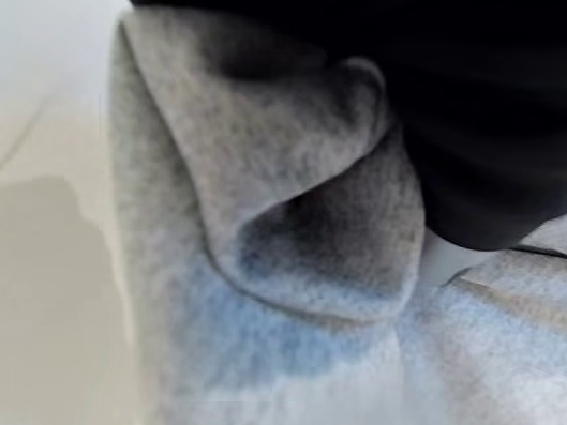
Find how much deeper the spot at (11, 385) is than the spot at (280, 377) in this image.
3.9 centimetres
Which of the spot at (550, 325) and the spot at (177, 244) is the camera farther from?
the spot at (550, 325)
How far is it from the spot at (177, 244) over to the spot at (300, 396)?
3.7 centimetres
